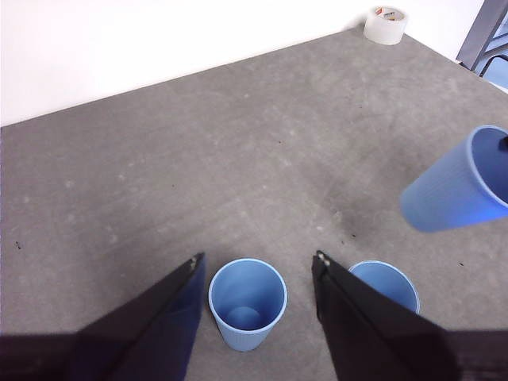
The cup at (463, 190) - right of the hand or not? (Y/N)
Y
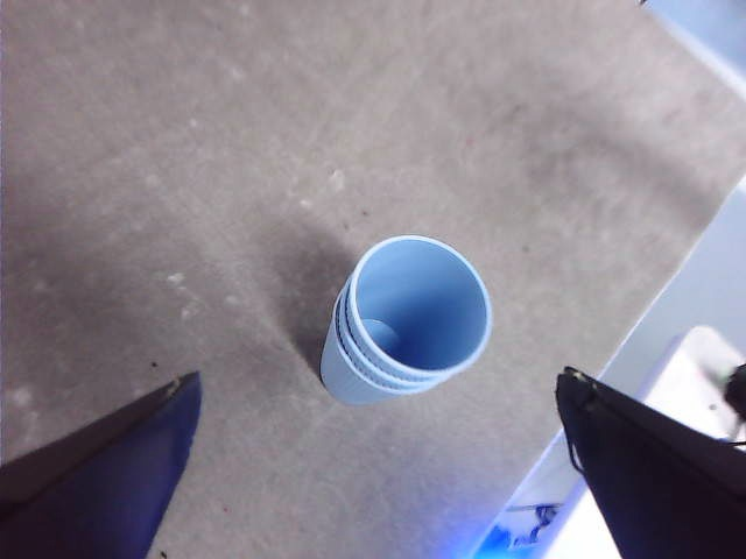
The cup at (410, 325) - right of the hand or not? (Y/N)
Y
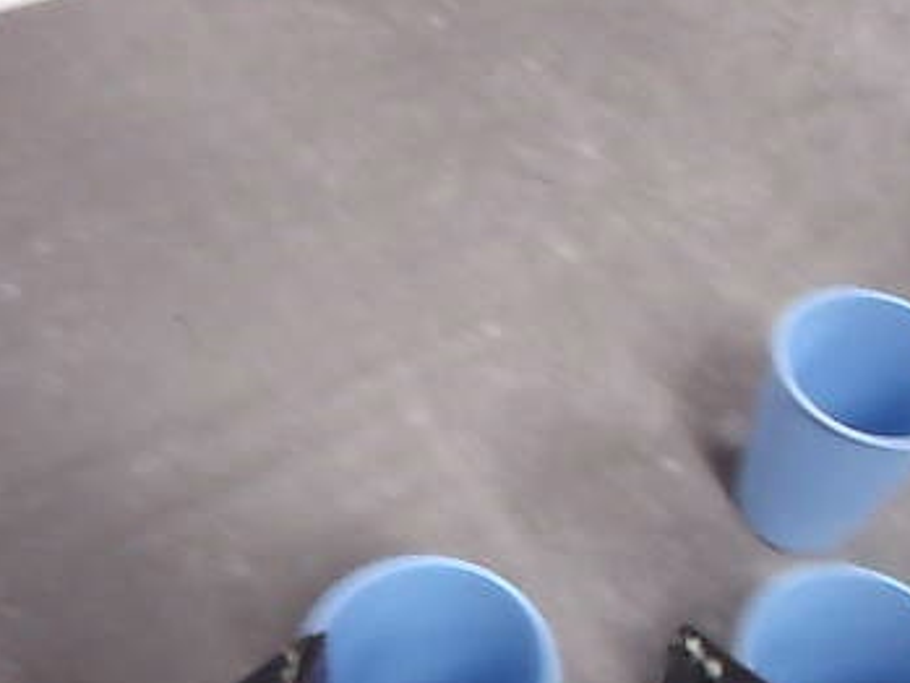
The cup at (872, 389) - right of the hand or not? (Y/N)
Y
